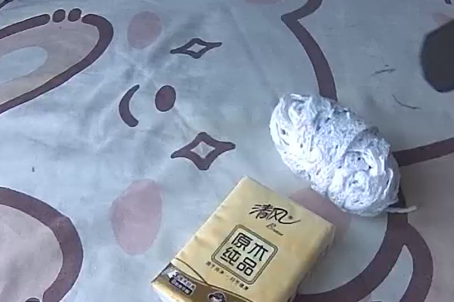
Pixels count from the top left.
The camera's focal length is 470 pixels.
If you swept your eyes down from the top edge of the picture, which of the yellow tissue pack or the white yarn ball would you come to first? The white yarn ball
To touch the white yarn ball and then the yellow tissue pack, should the gripper travel to the right or left? Left
Once the picture is given a quarter turn to the right, is the white yarn ball positioned higher or lower than the yellow tissue pack? Lower
